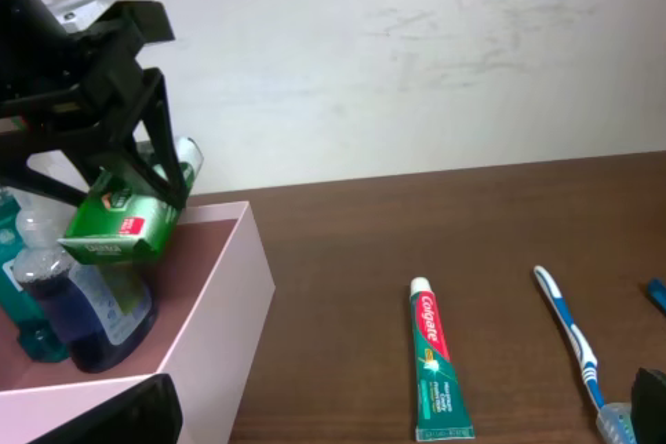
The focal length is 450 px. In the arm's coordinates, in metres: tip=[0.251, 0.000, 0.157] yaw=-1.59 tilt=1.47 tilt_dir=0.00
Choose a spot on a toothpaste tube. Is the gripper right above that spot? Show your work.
Toothpaste tube: pixel (444, 421)
Spot straight below the gripper: below the image
Error right in the image ≈ 0.014 m
Error up in the image ≈ 0.112 m
Image right, in the arm's axes = (cos(yaw), sin(yaw)) = (cos(-1.59), sin(-1.59)) = (-0.019, -1.000)
Image up, in the arm's axes = (-sin(yaw), cos(yaw)) = (1.000, -0.019)
Move = error right * image right + error up * image up = 0.014 * (-0.019, -1.000) + 0.112 * (1.000, -0.019) = (0.112, -0.016) m
New position = tip + move = (0.251, 0.000) + (0.112, -0.016) = (0.363, -0.016) m
Length of the move = sqrt(0.112^2 + (-0.016)^2) = 0.113 m
Lined up (within 0.02 m)? 0.113 >= 0.02, so no
